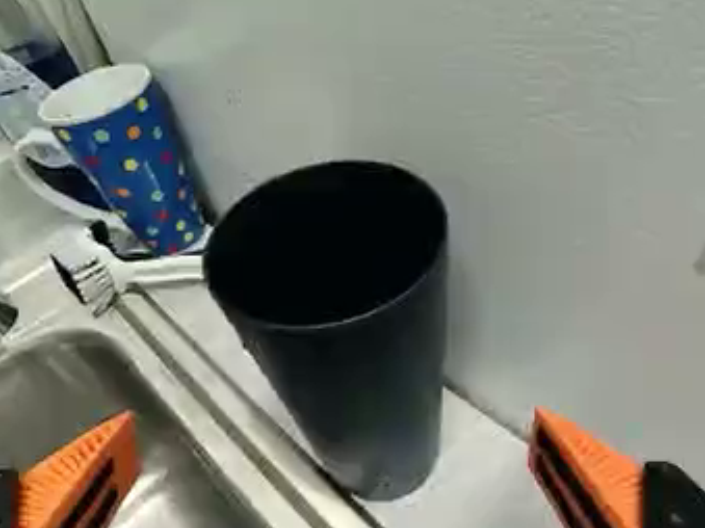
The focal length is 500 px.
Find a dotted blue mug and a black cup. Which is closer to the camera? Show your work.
Dotted blue mug: pixel (109, 117), depth ≈ 35.3 cm
Black cup: pixel (325, 267), depth ≈ 22.9 cm
Compare the depths: 22.9 < 35.3
Answer: black cup
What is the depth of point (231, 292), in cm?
18.7
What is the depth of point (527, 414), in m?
0.274
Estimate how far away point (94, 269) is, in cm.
40.0
